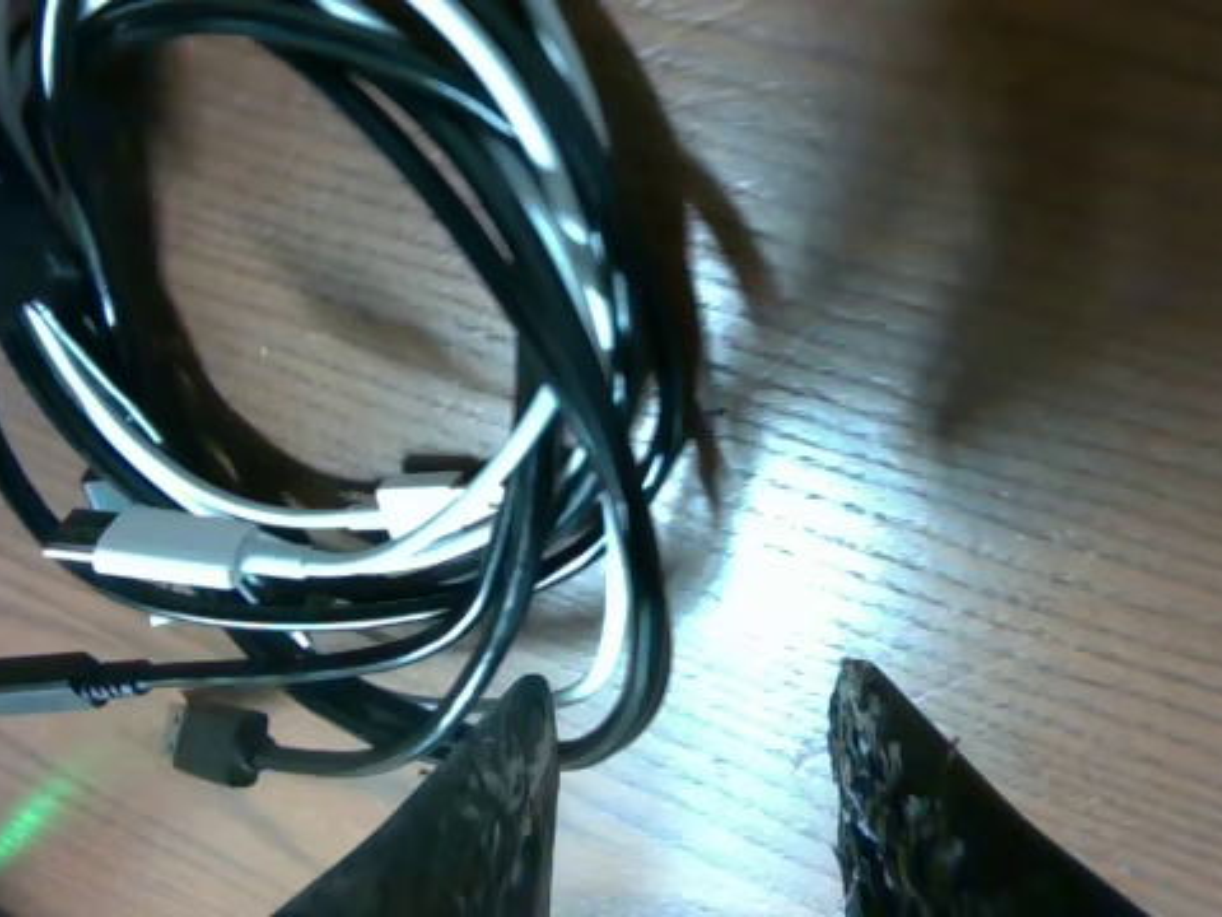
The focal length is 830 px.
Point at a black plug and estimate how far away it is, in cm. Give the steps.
Location: (215, 734)
Endpoints: (210, 780), (223, 707)
Span in the image = √((223 - 210)² + (780 - 707)²) = 74 px
True span ≈ 1.6 cm
Depth = focal length · true span / span in the image = 830 · 1.6 / 74 = 17.9 cm
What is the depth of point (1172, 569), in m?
0.109
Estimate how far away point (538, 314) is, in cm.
10.5
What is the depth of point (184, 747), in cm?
18.4
